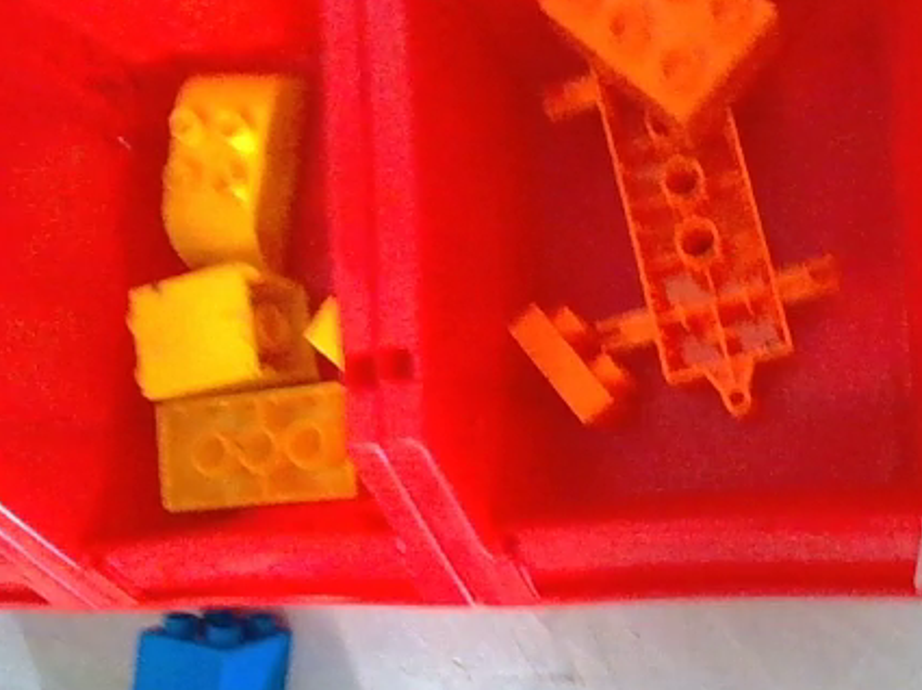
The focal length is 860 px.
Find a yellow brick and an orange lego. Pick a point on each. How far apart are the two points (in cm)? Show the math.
Yellow brick: at (218, 328), depth ≈ 23.6 cm
Orange lego: at (257, 448), depth ≈ 24.5 cm
Offset in the image plane ≈ 3.4 cm
Depth offset = 24.5 − 23.6 = 0.9 cm
Straight-line distance = √(offset in the image plane² + depth offset²) = √(3.4² + 0.9²) = 3.5 cm
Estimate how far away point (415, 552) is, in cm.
20.0
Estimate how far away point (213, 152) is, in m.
0.250
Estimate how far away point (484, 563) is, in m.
0.199
